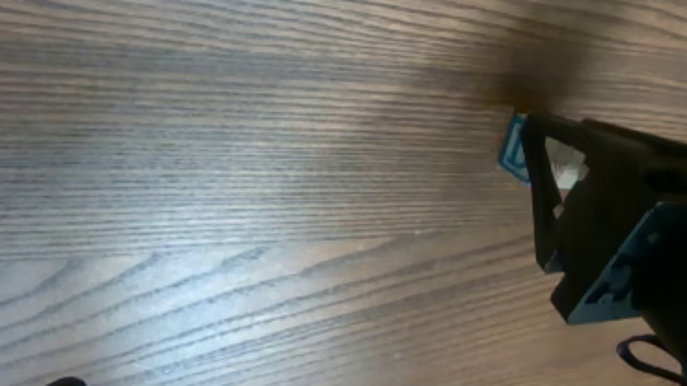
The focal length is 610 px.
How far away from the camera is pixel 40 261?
0.855ft

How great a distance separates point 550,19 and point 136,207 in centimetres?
21.3

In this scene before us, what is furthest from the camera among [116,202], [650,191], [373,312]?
[373,312]

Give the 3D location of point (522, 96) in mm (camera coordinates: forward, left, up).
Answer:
(308, -93, 50)

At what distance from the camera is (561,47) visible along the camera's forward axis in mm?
303

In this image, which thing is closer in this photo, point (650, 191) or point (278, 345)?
point (650, 191)

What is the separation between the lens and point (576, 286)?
0.22m

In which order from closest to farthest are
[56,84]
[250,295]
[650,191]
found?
1. [650,191]
2. [56,84]
3. [250,295]

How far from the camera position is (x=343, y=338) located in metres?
0.34

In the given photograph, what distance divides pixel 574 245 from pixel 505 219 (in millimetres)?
110

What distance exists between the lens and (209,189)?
0.27 metres

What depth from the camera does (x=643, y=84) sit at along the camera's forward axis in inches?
13.10

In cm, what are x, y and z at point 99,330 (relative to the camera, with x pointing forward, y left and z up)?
(28.4, 10.9, -6.3)

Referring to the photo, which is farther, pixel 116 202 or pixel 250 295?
pixel 250 295

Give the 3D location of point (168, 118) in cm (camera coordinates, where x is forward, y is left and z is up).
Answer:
(25.3, 7.0, 3.0)

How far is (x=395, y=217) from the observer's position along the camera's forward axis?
0.31m

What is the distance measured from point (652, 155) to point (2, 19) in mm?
240

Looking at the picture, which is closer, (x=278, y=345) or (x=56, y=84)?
(x=56, y=84)

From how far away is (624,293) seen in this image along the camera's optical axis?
224 millimetres

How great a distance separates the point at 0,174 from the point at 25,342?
0.259ft

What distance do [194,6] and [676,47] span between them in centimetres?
26.4

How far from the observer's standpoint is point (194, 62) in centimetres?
24.7

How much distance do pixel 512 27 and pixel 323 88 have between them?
99 millimetres
